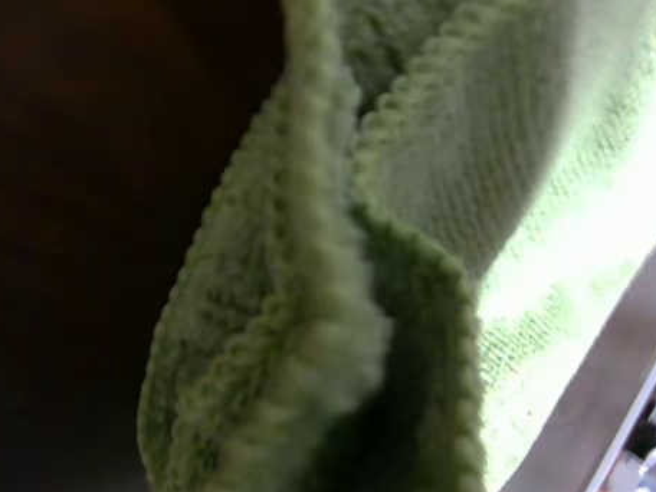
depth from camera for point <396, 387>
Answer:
It's about 0.06 m away.
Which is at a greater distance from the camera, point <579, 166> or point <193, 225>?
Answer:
The more distant is point <579, 166>.
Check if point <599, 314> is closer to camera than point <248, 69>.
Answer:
No.
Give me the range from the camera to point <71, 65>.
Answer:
It's about 0.05 m away.
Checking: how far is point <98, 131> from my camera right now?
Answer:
Somewhere near 0.05 m.
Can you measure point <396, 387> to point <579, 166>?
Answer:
It comes to 0.07 m.
